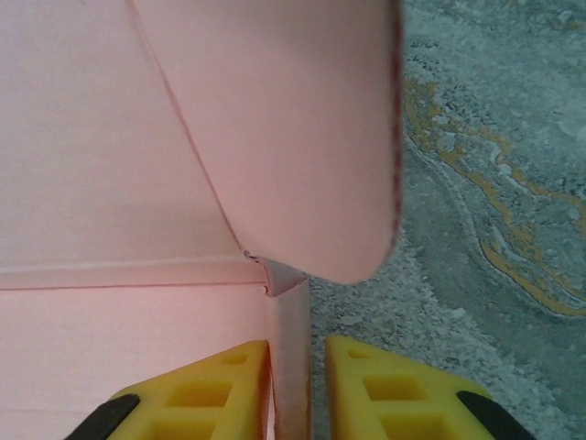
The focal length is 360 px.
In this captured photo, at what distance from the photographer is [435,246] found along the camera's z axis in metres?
0.101

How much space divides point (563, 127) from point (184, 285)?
0.116m

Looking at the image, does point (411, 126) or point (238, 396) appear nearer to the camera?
point (238, 396)

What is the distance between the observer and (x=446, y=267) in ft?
0.328

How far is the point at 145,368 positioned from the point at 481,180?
4.55 inches

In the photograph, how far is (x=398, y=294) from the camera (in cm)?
10.2

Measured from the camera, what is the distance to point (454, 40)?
0.345 feet

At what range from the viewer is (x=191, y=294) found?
0.352ft

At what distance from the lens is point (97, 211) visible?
0.344ft

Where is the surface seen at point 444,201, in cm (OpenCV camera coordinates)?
(4.3, -0.5, 10.2)

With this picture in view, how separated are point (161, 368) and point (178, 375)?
0.044 meters

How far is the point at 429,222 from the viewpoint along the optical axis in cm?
10.2

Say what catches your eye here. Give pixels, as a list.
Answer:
- side wall [291,367]

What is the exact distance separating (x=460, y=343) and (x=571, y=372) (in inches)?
1.06

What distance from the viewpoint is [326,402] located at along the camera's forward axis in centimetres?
10.5

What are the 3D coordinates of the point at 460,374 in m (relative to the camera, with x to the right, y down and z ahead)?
(0.045, 0.042, 0.097)
